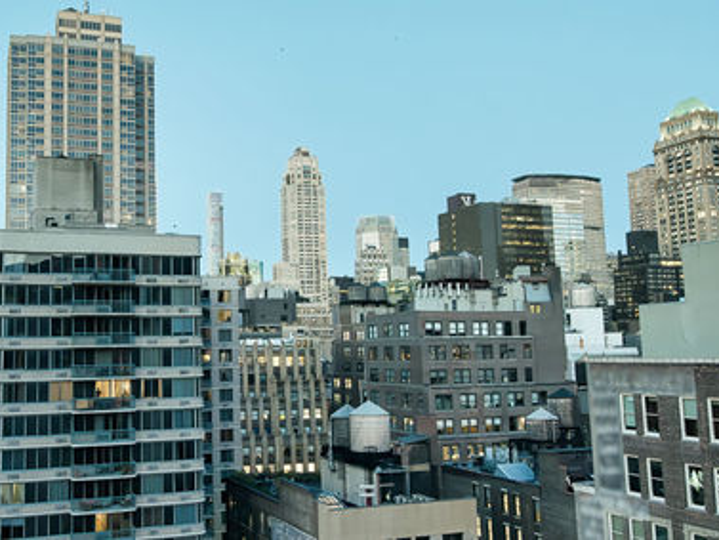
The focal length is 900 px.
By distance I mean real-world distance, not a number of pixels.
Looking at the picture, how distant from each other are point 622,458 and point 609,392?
10.9 ft

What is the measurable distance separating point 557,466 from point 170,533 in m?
33.0

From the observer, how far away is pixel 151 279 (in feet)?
251

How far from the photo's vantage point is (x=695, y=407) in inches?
1676

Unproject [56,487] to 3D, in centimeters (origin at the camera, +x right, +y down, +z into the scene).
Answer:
(-2454, 1760, 7055)

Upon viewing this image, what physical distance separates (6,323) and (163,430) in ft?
52.0

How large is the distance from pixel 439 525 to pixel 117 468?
28.1m

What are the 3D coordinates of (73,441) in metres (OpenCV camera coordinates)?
(-23.28, 13.97, 71.06)

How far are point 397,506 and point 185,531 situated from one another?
18.0 metres

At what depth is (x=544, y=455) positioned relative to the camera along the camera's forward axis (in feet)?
256

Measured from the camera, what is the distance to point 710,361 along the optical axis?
41373 mm

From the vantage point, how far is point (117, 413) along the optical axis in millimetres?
73623

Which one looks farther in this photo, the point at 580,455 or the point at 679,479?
the point at 580,455

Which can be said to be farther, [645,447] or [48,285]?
[48,285]

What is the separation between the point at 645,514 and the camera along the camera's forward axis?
1782 inches

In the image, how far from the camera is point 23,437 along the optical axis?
69.9m

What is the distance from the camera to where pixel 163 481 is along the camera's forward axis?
74751mm

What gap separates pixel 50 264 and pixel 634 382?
48.6m

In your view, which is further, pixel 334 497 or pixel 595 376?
pixel 334 497

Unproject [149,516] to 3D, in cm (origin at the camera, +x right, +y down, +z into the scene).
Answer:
(-1769, 2071, 7415)

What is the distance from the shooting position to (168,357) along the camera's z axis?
76.7 metres
